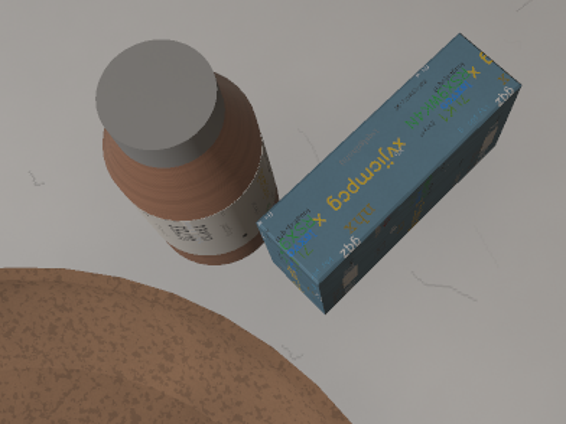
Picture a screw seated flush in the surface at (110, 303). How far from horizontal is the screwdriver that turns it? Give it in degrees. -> 35
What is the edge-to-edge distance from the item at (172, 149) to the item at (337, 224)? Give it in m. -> 0.007
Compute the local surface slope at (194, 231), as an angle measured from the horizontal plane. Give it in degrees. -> 90
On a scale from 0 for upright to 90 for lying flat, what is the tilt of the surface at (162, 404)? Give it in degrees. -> 90
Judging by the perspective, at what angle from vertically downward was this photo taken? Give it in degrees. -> 17
